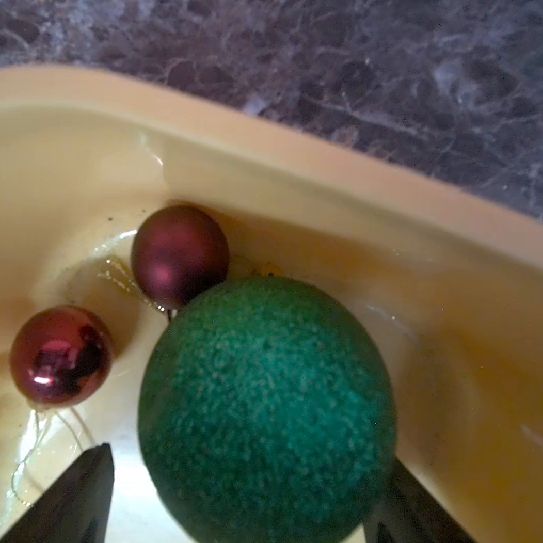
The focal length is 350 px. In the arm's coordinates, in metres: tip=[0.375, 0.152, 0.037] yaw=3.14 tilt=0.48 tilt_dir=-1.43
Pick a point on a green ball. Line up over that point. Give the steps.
Green ball: pixel (269, 412)
Where the gripper would land: (233, 467)
Gap right in the image ≈ 0.009 m
Gap up in the image ≈ 0.024 m
Image right, in the arm's axes = (cos(yaw), sin(yaw)) = (cos(3.14), sin(3.14)) = (-1.000, 0.002)
Image up, in the arm's axes = (-sin(yaw), cos(yaw)) = (-0.002, -1.000)
Move = gap right · image right + gap up · image up = 0.009 · (-1.000, 0.002) + 0.024 · (-0.002, -1.000) = (-0.009, -0.024) m
New position = tip + move = (0.375, 0.152) + (-0.009, -0.024) = (0.366, 0.128) m
Distance to move = √((-0.009)² + (-0.024)²) = 0.026 m
Lined up before the move (within 0.02 m)? 0.026 ≥ 0.02, so no
